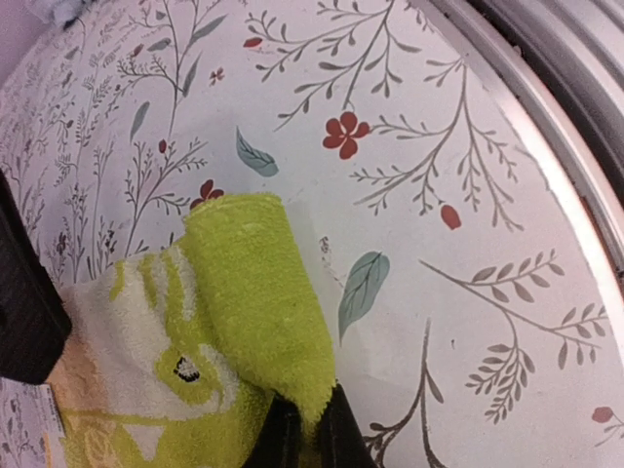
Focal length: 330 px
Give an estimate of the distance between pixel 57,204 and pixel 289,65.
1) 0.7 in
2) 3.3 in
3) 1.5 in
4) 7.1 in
4)
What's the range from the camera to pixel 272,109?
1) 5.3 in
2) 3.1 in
1)
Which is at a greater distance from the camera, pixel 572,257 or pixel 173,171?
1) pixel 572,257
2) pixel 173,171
2)
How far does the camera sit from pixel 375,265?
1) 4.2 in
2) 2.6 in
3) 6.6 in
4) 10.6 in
1)
